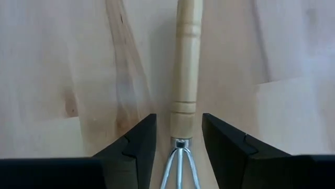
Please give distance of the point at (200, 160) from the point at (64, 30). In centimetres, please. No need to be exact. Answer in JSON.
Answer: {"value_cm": 14}
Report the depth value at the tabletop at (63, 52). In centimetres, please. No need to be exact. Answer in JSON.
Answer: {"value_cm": 13}
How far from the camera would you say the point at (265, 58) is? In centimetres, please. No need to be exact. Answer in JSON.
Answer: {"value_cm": 13}
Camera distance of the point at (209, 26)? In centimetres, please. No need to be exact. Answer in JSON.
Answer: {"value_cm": 13}
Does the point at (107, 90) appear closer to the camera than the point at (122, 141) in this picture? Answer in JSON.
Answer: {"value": false}
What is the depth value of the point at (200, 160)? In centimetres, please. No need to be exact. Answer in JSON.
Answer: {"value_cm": 13}
